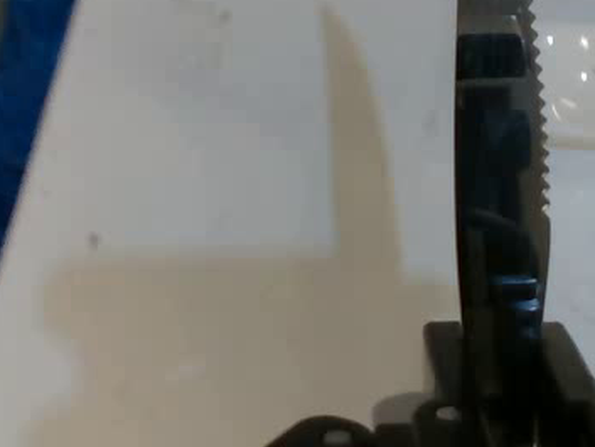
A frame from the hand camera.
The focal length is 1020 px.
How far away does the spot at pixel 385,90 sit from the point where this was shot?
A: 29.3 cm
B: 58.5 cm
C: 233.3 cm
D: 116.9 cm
A
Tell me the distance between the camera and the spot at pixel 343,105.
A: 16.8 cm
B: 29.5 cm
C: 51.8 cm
B
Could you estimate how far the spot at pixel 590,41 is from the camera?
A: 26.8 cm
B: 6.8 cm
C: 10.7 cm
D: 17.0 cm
A
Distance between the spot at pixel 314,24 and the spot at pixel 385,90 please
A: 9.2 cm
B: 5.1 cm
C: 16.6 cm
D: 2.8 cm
D
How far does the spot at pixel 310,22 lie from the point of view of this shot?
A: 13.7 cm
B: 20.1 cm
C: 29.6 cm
C
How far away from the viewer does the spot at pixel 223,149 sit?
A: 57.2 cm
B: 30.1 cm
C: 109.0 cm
B
